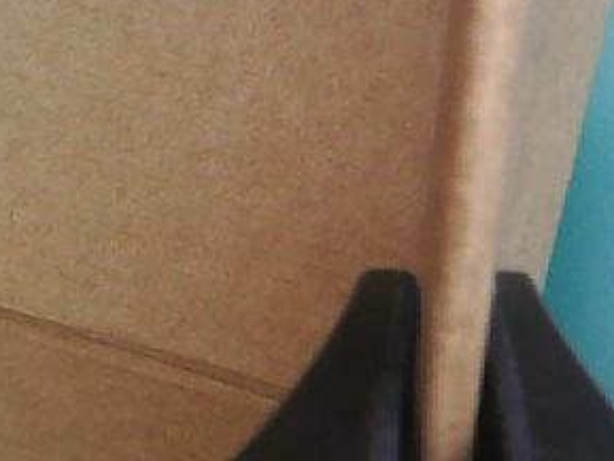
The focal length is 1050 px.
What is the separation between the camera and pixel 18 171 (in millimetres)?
216

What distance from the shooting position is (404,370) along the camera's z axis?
9.8 centimetres

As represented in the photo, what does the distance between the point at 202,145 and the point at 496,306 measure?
0.10m

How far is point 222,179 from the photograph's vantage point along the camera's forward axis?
0.20 m

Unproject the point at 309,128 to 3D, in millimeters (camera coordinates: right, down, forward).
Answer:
(0, -19, 193)

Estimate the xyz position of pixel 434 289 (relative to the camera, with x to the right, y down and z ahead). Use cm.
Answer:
(1.2, 0.6, 10.1)

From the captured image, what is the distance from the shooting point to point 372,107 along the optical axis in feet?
0.62

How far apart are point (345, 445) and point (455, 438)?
2.1cm

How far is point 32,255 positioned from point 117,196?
0.91 inches

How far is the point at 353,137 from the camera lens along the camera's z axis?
0.19 metres

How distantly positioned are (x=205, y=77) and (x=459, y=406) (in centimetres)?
10.9

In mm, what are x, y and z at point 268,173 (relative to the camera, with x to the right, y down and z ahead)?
(-7, -11, 198)

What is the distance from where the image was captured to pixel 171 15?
0.643 ft

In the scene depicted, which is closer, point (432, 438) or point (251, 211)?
point (432, 438)

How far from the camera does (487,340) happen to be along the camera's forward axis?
103 millimetres

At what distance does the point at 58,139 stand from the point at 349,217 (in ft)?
0.20

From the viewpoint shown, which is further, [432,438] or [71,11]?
[71,11]

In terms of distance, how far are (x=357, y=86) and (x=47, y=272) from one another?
2.96 inches

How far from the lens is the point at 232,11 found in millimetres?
192

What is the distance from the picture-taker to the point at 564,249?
1.131ft
